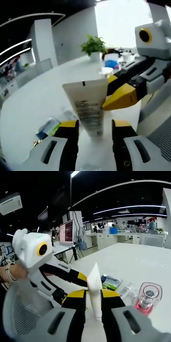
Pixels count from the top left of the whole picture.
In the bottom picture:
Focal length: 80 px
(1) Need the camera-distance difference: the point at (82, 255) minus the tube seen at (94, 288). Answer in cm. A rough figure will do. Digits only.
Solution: 306
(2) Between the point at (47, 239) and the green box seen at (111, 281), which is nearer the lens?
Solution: point at (47, 239)
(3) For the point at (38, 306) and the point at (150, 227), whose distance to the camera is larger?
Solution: point at (150, 227)
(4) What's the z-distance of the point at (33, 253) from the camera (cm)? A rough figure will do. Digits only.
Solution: 11
